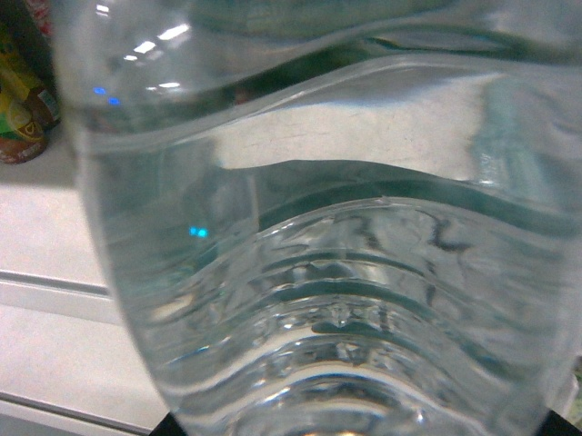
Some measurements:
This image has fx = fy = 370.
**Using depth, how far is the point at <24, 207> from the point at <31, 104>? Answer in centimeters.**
approx 14.6 centimeters

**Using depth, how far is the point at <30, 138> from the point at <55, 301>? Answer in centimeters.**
approx 23.6 centimeters

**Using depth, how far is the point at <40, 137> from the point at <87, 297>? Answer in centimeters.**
approx 26.5 centimeters

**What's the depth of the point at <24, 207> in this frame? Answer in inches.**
The depth is 14.8 inches.

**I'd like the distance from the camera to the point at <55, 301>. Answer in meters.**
About 0.298 meters.

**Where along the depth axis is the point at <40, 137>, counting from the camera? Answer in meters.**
0.436 meters or so.

